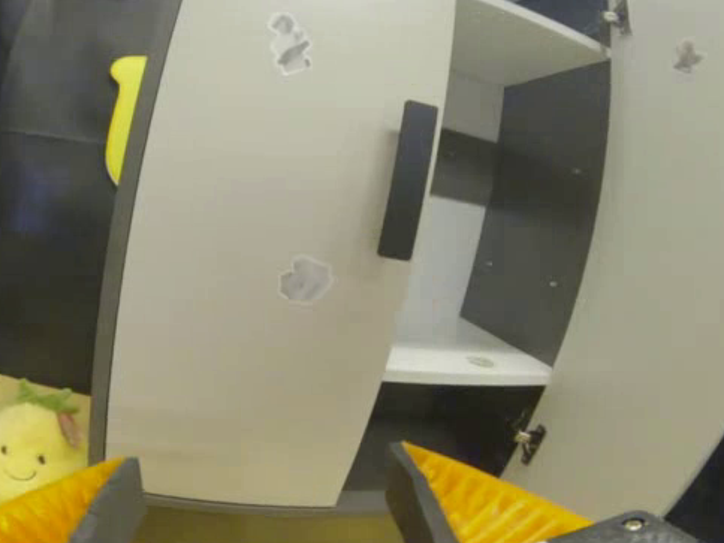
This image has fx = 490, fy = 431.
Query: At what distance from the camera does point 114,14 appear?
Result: It's roughly 67.2 cm from the lens.
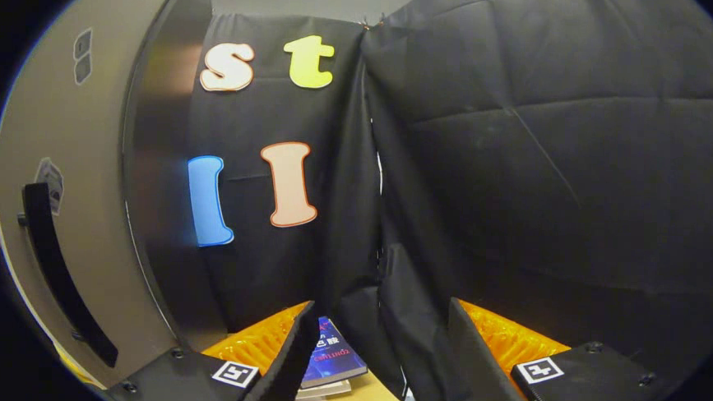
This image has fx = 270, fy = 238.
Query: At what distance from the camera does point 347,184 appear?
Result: It's roughly 97.6 cm from the lens.
